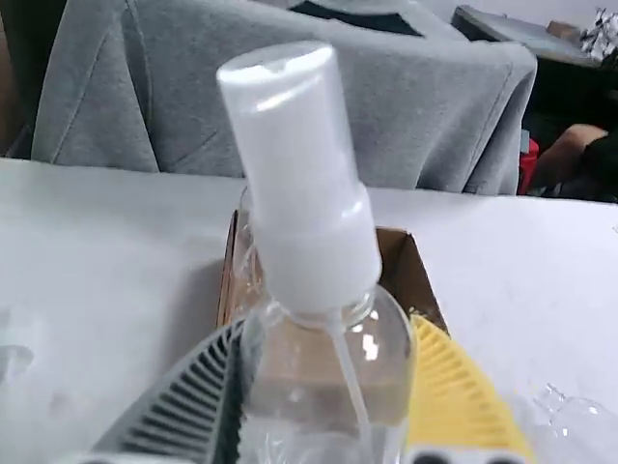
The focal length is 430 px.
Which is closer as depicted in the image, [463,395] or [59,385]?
[463,395]

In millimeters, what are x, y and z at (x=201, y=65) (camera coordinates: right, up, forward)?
(-105, 161, 422)

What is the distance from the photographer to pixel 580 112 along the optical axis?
1847 millimetres

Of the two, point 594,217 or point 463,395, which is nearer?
point 463,395

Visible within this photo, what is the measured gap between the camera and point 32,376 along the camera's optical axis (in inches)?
11.10

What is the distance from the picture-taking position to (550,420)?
12.95 inches

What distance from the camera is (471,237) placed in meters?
0.515

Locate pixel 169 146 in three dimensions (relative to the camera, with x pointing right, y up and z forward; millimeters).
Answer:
(-154, 93, 476)

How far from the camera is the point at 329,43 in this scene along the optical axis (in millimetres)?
424

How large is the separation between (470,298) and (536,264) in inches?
4.88

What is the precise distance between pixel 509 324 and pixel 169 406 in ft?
1.274

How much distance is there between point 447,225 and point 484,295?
0.115 metres

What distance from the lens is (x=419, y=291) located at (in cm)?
35.1

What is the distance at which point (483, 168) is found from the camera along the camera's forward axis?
1.954ft

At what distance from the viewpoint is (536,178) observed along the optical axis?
5.131 ft

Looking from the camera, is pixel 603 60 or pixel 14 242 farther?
pixel 603 60

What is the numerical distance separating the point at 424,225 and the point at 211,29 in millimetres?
308

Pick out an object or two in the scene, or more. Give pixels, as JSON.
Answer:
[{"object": "clear bottle", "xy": [319, 367]}]
